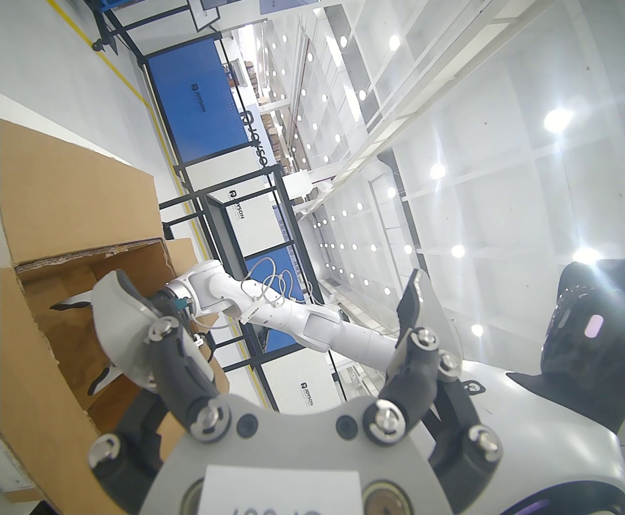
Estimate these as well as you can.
So how far away from us is the point at (162, 120) in this picture? I need it in centimetres. Return JSON. -> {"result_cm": 304}
Can you estimate how far the point at (225, 94) is from the point at (309, 358)? I need it in centimetres. Return JSON. -> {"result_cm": 384}
What is the depth value of the point at (389, 9)? I need it in centimetres. Return JSON. -> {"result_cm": 312}
